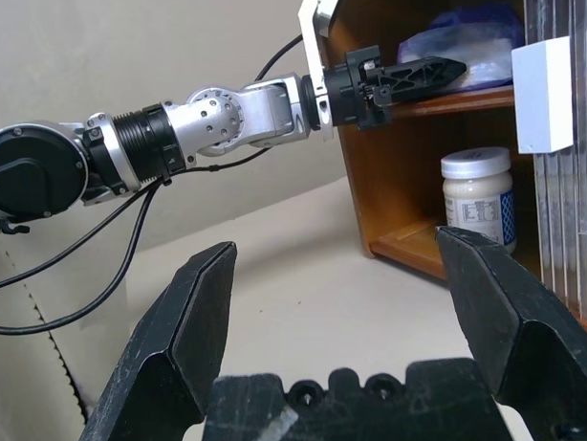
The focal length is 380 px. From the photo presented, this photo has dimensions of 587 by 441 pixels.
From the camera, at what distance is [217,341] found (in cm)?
8.8

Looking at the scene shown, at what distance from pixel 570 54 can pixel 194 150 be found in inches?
10.33

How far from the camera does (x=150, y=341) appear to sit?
6.8 cm

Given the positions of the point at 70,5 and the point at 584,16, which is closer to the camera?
the point at 584,16

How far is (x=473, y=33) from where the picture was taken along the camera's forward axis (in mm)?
285

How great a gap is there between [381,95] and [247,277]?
0.267m

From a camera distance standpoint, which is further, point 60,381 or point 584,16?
point 60,381

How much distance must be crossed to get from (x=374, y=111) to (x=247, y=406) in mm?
299

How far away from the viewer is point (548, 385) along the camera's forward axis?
6.5cm

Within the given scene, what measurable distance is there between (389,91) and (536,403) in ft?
0.914

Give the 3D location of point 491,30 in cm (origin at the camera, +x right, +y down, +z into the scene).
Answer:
(15.0, -14.4, 28.1)

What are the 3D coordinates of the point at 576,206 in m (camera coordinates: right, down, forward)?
(0.174, -0.009, 0.230)

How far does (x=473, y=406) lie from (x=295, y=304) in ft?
1.074

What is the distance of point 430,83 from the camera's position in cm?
30.4

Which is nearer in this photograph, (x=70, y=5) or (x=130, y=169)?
(x=130, y=169)

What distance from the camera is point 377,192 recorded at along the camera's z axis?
1.414 ft

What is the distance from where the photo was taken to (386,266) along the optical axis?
0.417 m

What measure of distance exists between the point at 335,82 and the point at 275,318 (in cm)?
22.1

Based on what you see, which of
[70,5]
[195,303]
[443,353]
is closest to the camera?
[195,303]

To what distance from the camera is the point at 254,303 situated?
0.397 meters

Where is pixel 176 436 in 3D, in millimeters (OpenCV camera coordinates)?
(-23, 42, 73)

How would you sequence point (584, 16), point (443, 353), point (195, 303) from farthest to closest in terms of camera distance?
point (443, 353)
point (584, 16)
point (195, 303)

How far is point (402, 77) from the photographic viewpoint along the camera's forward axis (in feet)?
1.015
